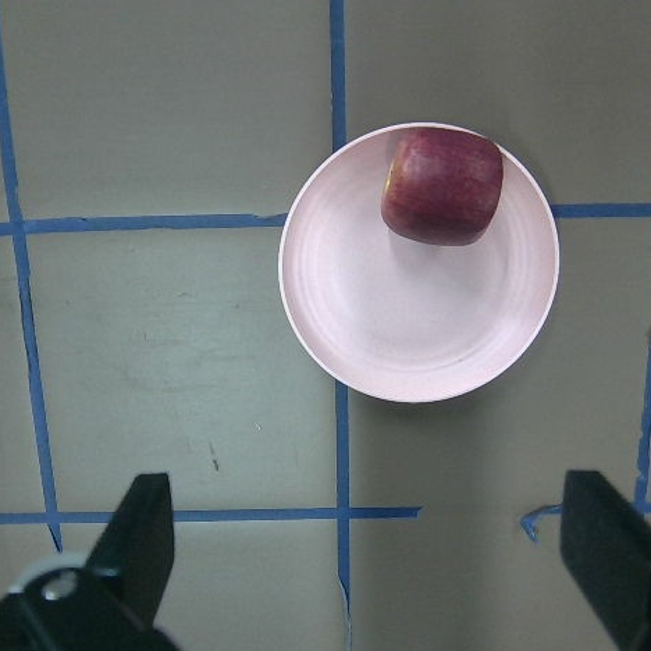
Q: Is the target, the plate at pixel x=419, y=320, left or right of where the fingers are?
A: right
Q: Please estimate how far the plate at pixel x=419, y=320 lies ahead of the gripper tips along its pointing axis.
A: 33.4 cm
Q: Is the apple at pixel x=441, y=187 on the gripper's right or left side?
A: right
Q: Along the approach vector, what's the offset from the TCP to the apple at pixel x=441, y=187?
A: 25.7 cm
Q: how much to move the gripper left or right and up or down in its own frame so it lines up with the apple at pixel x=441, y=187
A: 5.7 cm right, then 7.5 cm up
